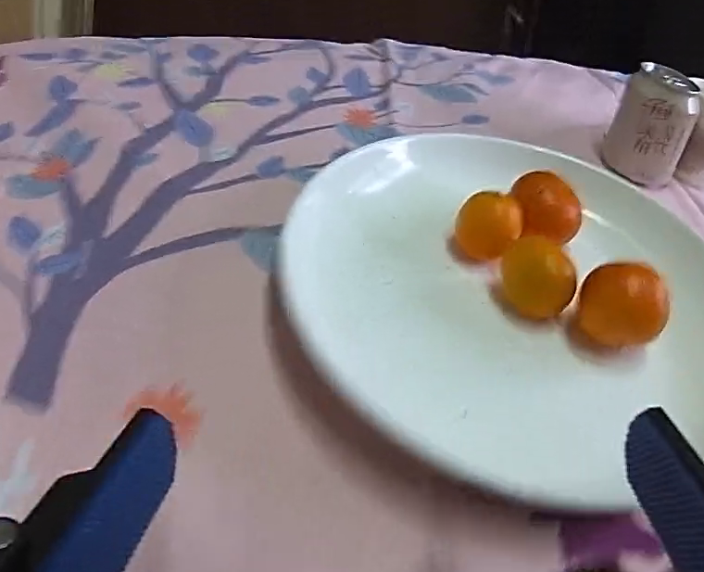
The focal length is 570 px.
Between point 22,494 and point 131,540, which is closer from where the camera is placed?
point 131,540

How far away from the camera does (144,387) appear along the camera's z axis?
8.85 inches

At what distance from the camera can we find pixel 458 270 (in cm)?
29.6

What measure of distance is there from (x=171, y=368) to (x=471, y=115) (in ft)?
1.072

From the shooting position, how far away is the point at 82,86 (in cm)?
40.5

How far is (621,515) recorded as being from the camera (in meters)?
0.202

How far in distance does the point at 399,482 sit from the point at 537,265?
124 mm

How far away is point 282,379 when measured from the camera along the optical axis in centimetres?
23.8

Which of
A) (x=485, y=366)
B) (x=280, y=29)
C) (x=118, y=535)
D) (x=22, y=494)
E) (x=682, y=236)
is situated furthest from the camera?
(x=280, y=29)

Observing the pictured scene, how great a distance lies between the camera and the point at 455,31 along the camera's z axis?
105.3 centimetres

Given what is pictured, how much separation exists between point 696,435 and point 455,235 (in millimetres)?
160

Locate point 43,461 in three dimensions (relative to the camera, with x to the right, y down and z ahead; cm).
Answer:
(-12.1, 6.8, 19.1)

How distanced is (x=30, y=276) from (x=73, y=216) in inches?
2.01

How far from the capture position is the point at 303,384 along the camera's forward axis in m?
0.237

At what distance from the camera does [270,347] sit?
25.0cm

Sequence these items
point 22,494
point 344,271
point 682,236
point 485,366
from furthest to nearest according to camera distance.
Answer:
point 682,236 → point 344,271 → point 485,366 → point 22,494

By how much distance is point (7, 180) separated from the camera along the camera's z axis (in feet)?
1.027

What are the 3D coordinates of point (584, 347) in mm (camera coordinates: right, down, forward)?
(114, 31, 265)

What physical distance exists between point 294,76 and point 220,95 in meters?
0.071

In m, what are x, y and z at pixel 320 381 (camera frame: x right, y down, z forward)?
(-0.013, 0.040, 0.240)

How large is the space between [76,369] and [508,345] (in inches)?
7.72

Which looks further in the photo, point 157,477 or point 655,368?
point 655,368

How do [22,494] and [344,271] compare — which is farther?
[344,271]
